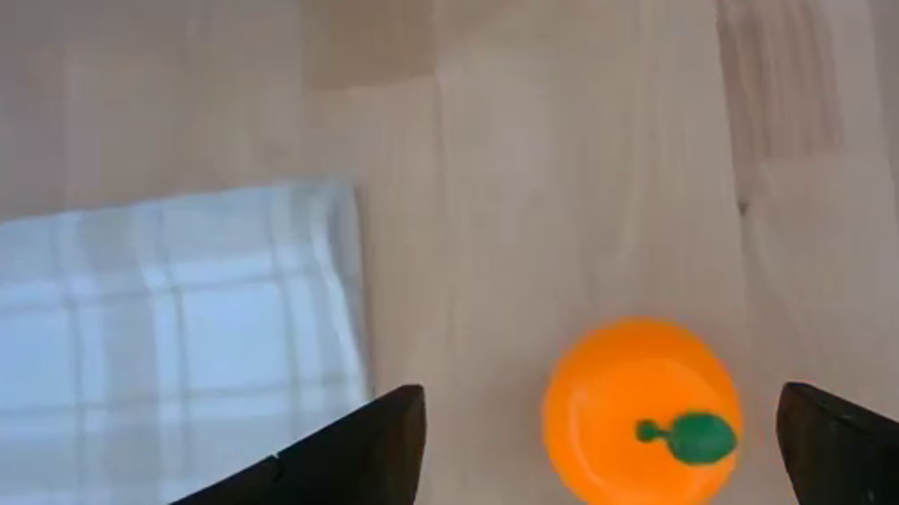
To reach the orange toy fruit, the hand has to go right.
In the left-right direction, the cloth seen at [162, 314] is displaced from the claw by 5.2 in left.
